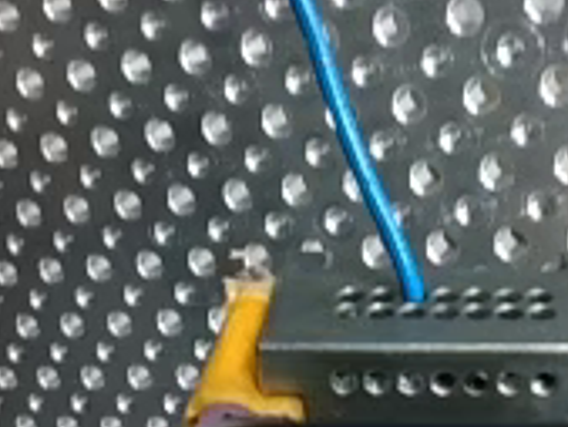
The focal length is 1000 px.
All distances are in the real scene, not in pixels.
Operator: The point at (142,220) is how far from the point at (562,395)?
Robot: roughly 21.9 cm
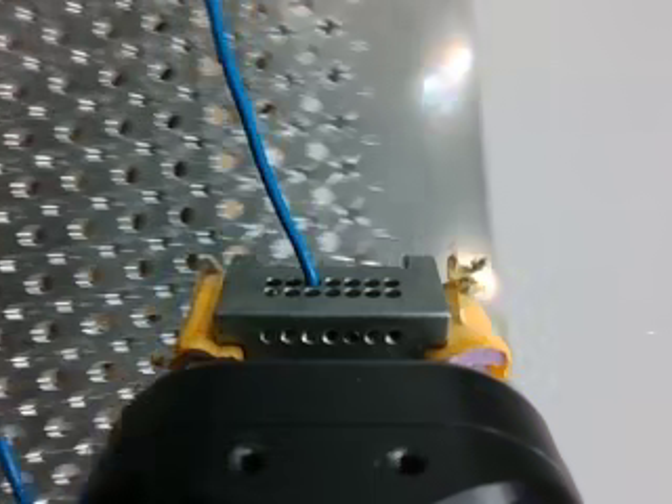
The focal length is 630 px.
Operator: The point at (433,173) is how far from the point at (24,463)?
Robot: roughly 21.1 cm
